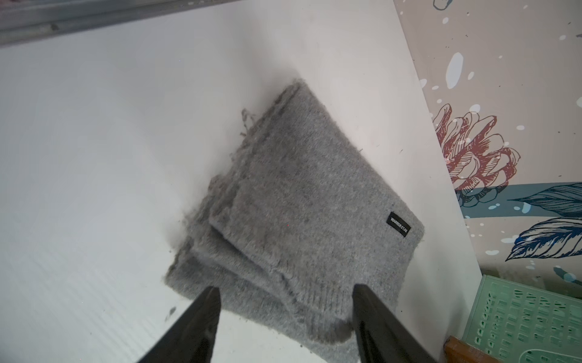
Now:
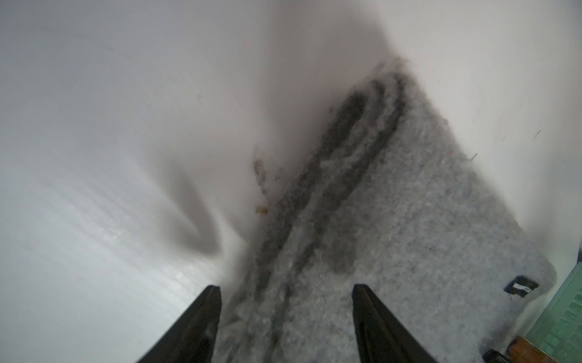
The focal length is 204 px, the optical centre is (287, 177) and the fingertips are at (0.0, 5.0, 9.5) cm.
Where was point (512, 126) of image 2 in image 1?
[382, 141]
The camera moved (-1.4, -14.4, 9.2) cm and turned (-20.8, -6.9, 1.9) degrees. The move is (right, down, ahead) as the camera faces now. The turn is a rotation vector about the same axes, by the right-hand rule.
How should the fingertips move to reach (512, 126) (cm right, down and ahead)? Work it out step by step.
Same point in image 1: (382, 141)
Lens distortion: small
With the camera's turn undone = (382, 141) rotated by (20.8, 6.9, -1.9) degrees = (429, 44)
Parallax in x = 429 − 512 = -83 px
Pixels from centre = 429 − 287 = 142 px
Depth = (focal length × move right − pixels from centre × move ahead) / parallax = (204 × (-1.4) − 142 × 9.2) / (-83) = (-285.6 − 1306.4) / (-83) = -1592 / (-83) = 19.2 cm
Right of the camera ≈ 21.2 cm
Down from the camera ≈ -4.5 cm
Offset = (right, down, depth) − fingertips = (21.2, -4.5, 19.2) − (0.0, 5.0, 9.5) = (21.2, -9.5, 9.7) cm
Would closing now pinch that exact spot? no
